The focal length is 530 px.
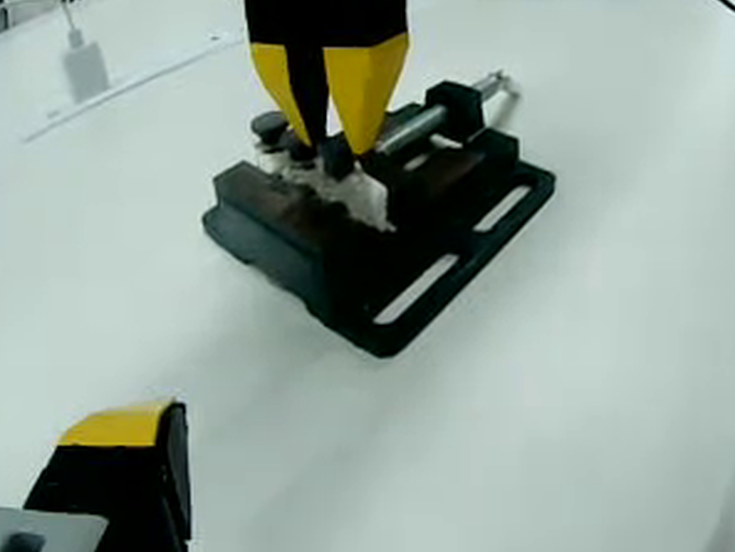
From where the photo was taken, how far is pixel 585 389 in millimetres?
185

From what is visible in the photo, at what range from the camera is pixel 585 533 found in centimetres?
14.6

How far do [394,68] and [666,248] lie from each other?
16.7cm

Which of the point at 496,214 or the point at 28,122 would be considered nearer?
the point at 496,214

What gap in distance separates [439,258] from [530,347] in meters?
0.064

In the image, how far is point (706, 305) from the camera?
203 millimetres

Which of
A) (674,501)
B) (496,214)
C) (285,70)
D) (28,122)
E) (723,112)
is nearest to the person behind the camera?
(674,501)

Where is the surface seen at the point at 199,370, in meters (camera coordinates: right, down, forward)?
(-0.071, 0.041, 0.209)

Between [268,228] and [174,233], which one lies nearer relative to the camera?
[268,228]

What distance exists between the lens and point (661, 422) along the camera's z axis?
16.8 centimetres

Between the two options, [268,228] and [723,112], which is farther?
[723,112]

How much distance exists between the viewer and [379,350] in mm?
205

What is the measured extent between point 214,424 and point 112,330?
0.077m

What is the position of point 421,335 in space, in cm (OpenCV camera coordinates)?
(2.2, 2.5, 21.4)

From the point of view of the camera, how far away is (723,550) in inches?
5.02

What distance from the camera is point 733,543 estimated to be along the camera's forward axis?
128mm

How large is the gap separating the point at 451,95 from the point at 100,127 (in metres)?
0.296

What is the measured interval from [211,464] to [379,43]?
0.159 m

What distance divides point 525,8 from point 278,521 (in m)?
0.580

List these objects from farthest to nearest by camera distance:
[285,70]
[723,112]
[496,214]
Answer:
[723,112]
[496,214]
[285,70]

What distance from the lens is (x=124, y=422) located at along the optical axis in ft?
0.336

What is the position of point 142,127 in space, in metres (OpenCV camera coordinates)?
(-0.181, -0.108, 0.374)

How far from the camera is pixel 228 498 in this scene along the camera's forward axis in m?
0.169
